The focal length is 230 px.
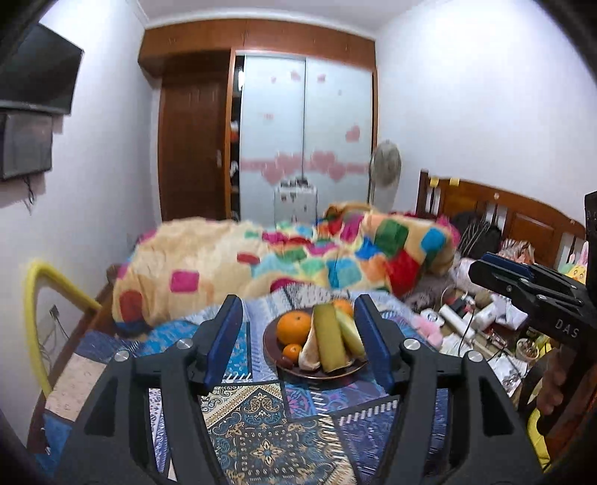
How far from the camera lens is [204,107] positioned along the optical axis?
2.182 m

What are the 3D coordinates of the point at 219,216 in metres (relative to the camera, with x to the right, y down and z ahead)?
(-0.959, -0.283, 2.625)

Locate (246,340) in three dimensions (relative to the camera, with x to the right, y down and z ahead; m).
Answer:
(-0.096, 0.181, 0.379)

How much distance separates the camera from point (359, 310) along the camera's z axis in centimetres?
11.0

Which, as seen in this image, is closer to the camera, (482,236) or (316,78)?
(482,236)

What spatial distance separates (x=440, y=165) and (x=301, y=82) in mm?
1491

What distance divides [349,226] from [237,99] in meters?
1.683

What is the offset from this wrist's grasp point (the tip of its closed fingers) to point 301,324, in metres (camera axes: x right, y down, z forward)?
(0.004, 0.099, 0.221)

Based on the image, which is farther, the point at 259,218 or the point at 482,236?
the point at 259,218

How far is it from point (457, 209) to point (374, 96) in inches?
60.90

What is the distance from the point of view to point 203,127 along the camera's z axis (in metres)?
2.262

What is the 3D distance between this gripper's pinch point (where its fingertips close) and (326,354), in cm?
21.5

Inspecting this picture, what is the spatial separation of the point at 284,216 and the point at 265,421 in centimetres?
171.8

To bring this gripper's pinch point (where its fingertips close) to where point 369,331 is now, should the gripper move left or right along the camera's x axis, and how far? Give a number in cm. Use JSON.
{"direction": "right", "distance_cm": 3.2}

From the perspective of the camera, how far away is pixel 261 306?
1.857 ft

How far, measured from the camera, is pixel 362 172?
7.478 ft

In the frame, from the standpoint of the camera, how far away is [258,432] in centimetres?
20.7

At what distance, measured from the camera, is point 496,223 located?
3.325 ft

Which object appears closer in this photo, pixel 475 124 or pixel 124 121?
pixel 475 124

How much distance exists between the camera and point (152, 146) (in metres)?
2.151

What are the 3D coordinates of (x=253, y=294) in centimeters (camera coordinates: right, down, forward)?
(-12.4, 14.5, 59.7)

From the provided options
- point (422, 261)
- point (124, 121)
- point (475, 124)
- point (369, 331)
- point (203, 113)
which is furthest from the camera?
point (203, 113)

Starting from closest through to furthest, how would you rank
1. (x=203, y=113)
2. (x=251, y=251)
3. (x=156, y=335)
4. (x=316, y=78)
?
(x=156, y=335) → (x=251, y=251) → (x=316, y=78) → (x=203, y=113)

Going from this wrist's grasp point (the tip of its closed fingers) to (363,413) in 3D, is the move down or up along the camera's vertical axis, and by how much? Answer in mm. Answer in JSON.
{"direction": "down", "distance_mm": 194}

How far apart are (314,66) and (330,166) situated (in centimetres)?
108.6

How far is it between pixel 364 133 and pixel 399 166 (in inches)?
23.36

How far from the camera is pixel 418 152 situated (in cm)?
163.4
